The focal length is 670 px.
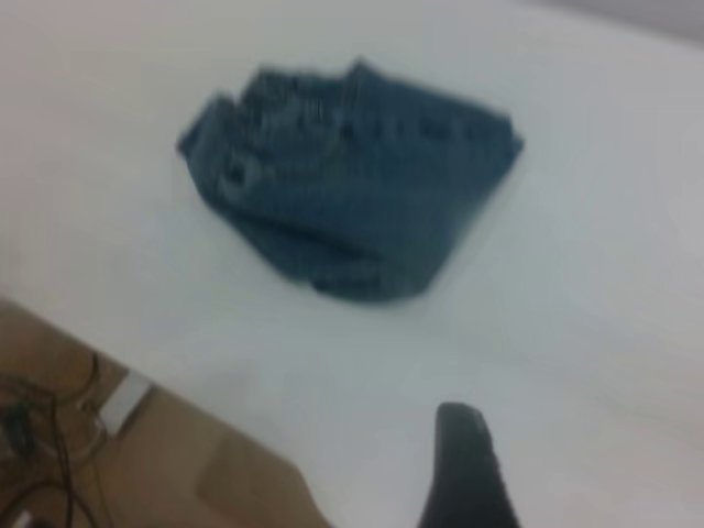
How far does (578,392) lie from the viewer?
0.501 m

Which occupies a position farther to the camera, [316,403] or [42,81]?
[42,81]

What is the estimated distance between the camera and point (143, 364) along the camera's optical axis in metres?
0.564

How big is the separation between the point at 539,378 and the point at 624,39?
0.379m

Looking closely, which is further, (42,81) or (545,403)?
(42,81)

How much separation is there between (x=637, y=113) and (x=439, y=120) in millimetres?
182

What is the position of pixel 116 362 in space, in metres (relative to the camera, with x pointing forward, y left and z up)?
(0.569, 0.195, -0.078)

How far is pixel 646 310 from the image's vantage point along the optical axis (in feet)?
1.727

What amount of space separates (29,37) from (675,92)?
71.4 centimetres

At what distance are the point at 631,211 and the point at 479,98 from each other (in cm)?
18.6

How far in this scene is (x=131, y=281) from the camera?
60.7 cm

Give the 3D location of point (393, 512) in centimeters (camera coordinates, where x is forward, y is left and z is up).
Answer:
(48.0, -3.3, -17.2)

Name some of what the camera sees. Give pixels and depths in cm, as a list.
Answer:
- pants (352, 182): 61.3 cm

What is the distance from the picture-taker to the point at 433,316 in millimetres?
550

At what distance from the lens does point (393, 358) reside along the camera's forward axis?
53.6cm

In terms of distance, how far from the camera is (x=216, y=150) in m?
0.635

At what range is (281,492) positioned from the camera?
496mm
